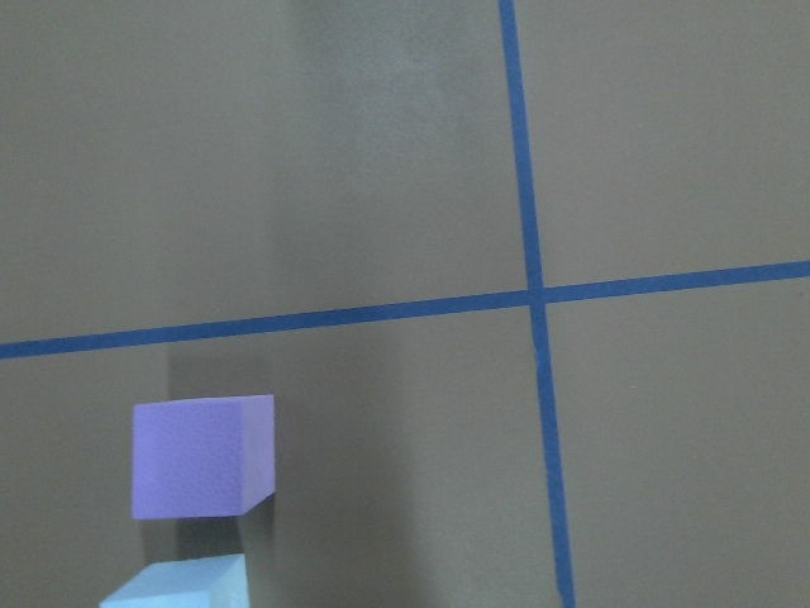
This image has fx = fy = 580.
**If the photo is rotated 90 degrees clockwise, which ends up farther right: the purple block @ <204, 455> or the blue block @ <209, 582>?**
The purple block

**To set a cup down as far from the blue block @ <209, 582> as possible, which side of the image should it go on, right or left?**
Right

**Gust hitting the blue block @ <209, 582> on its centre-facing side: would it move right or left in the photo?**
Left

